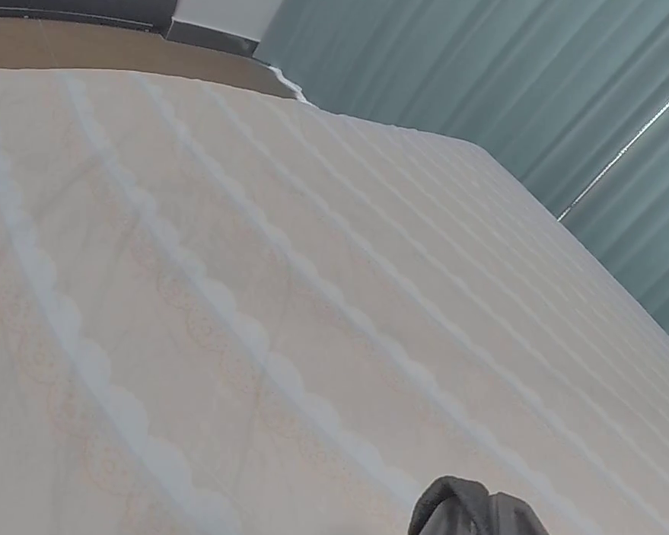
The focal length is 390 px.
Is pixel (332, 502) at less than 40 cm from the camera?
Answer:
yes
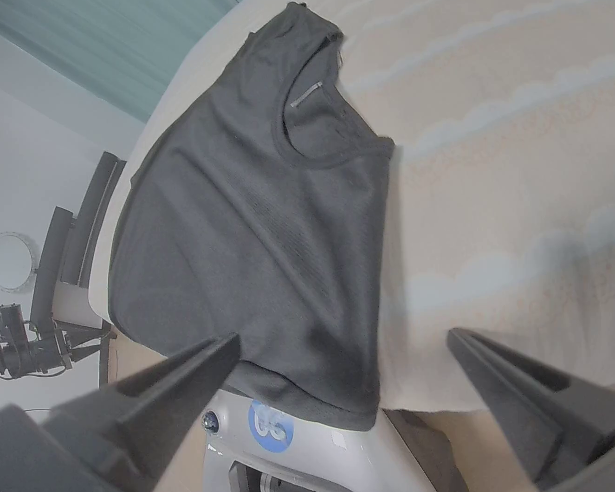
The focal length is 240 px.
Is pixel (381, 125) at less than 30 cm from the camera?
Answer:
yes
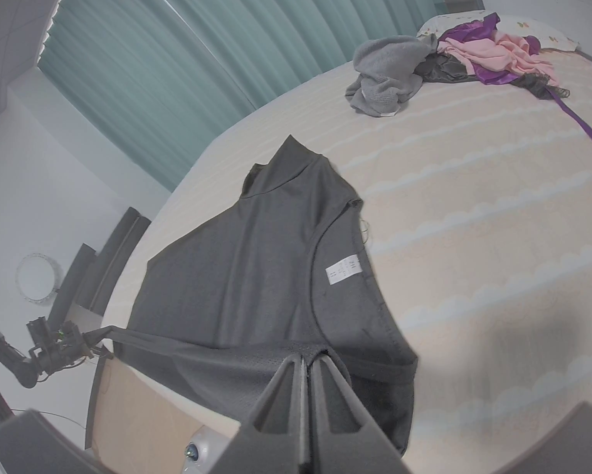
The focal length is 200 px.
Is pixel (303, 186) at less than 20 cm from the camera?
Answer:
no
